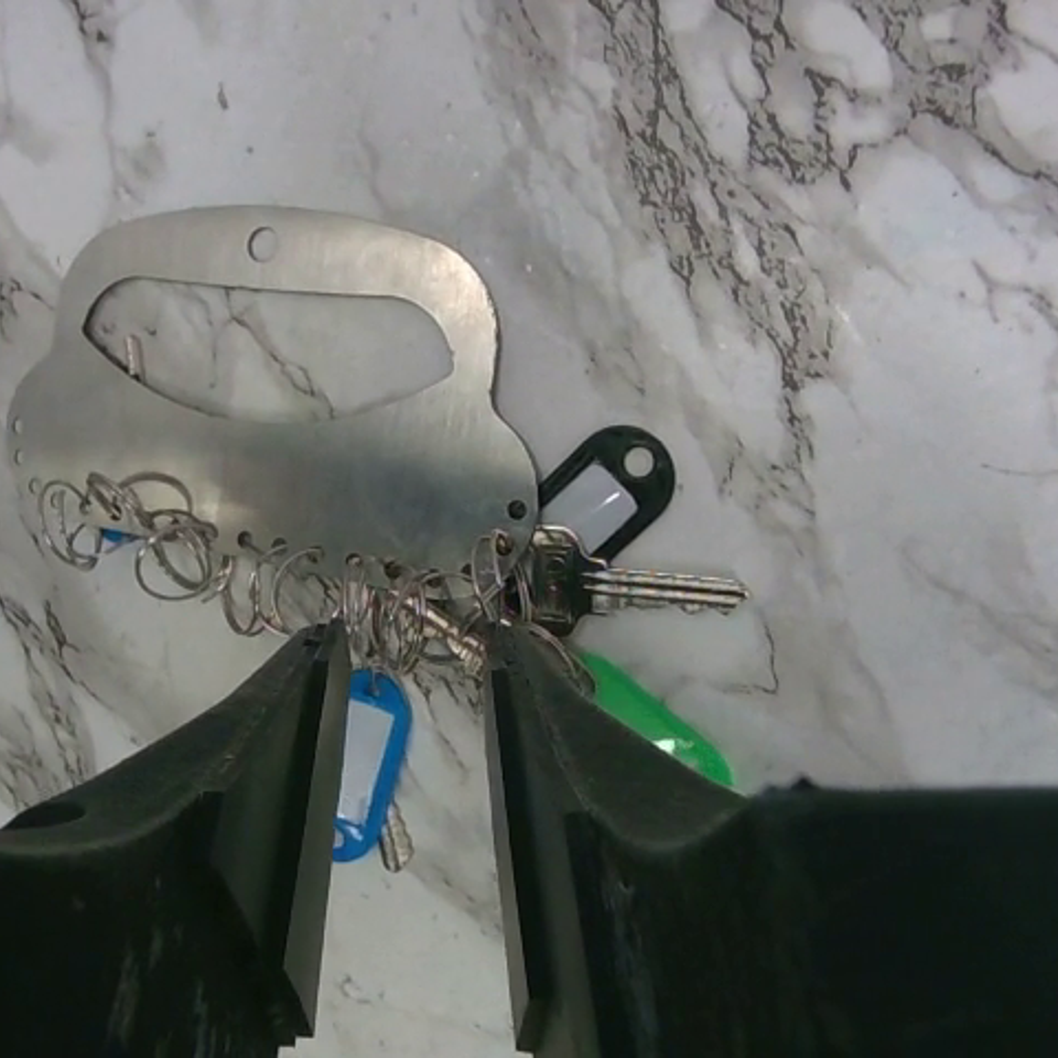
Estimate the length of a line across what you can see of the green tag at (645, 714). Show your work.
Actual size ~ 3.7 cm
Edge pixels: (588, 672), (733, 780)
Size in pixels = sqrt((733 - 588)**2 + (780 - 672)**2) = 181 px
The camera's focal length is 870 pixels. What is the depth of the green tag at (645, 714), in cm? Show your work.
Depth = focal length * actual size / size in pixels = 870 * 3.7 / 181 = 17.8 cm
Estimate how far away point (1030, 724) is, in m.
0.159
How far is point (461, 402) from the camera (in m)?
0.192
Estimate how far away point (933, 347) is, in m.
0.157
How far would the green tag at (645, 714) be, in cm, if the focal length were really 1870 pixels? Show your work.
Depth = focal length * actual size / size in pixels = 1870 * 3.7 / 181 = 38.2 cm
